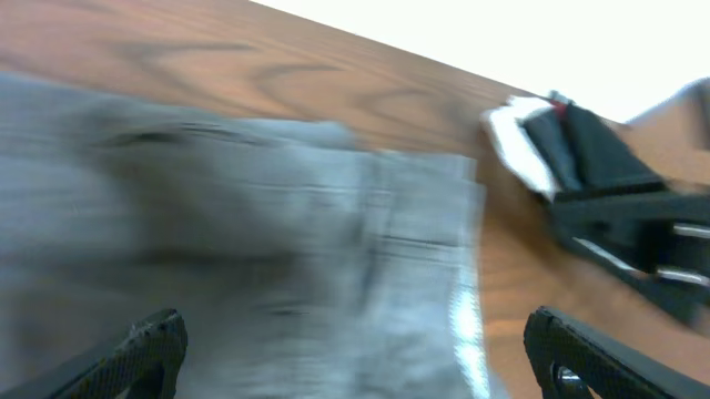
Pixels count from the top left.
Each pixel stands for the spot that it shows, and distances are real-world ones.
* **spatial distance the spot at pixel (680, 343) to the spot at pixel (612, 26):** 45.1 centimeters.
* **the spot at pixel (205, 233) distance to camera:** 23.0 centimeters.
* **range to the spot at pixel (351, 109):** 35.3 centimeters.
